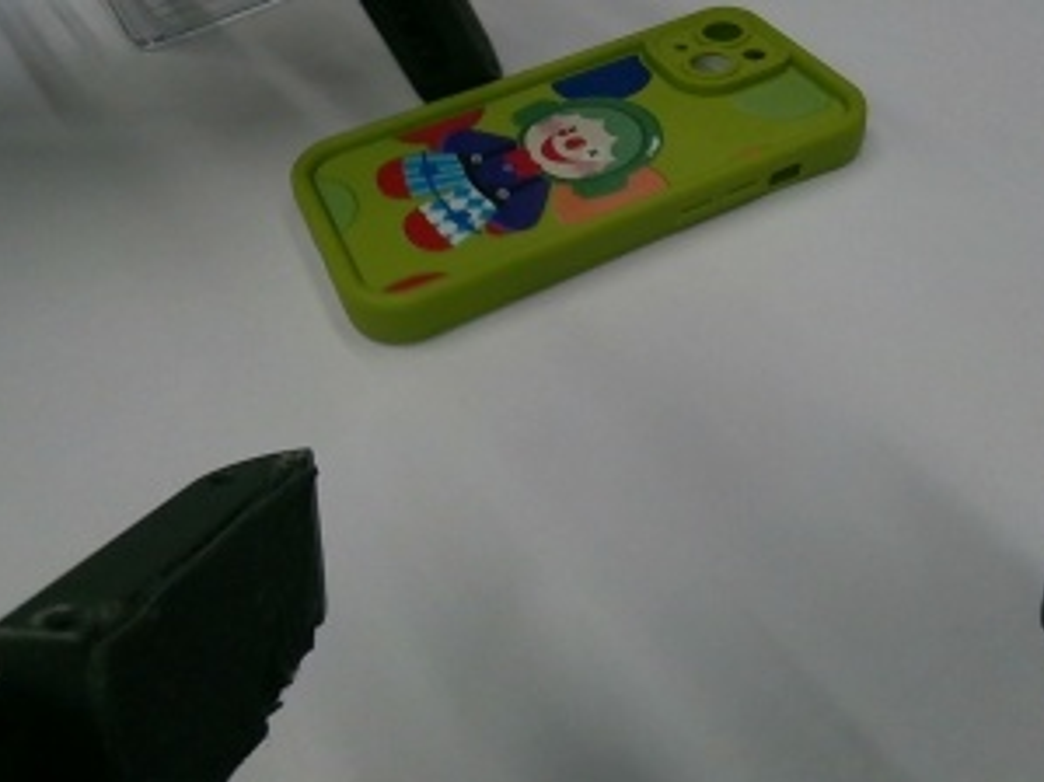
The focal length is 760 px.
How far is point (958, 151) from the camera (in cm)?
21.4
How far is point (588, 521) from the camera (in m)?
0.153
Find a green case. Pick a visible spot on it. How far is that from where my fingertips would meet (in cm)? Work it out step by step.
Where the fingertips would meet: pixel (667, 463), depth ≈ 11.2 cm
Green case: pixel (469, 200), depth ≈ 19.8 cm
Forward = object depth − fingertip depth = 19.8 − 11.2 = 8.6 cm
Right of the fingertips ≈ -4.5 cm
Down from the fingertips ≈ -6.4 cm
Distance = √(forward² + right² + down²) = √(8.6² + (-4.5)² + (-6.4)²) = 11.6 cm
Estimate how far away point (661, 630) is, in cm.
13.9
